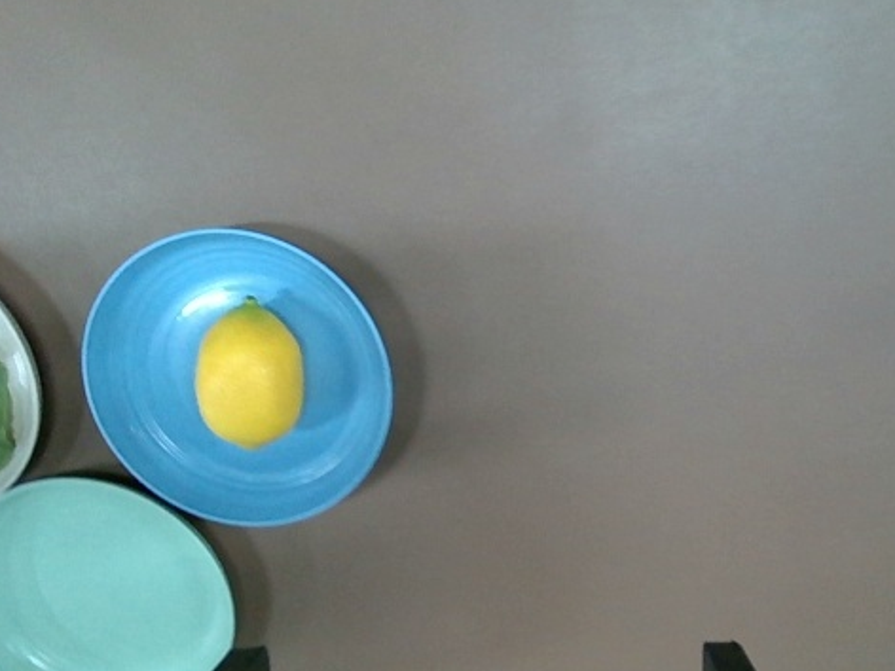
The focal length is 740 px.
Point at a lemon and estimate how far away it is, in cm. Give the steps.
Position in the image: (249, 374)
Edge pixels: (250, 298), (250, 448)
Apparent size = 448 - 298 = 150 px
Real size ≈ 9.1 cm
Distance from the camera = focal length · real size / apparent size = 740 · 9.1 / 150 = 44.9 cm
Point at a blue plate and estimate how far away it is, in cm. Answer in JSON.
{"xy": [141, 378], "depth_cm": 47.6}
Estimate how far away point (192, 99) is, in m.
0.44
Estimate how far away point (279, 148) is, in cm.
44.8
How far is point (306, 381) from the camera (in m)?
0.48
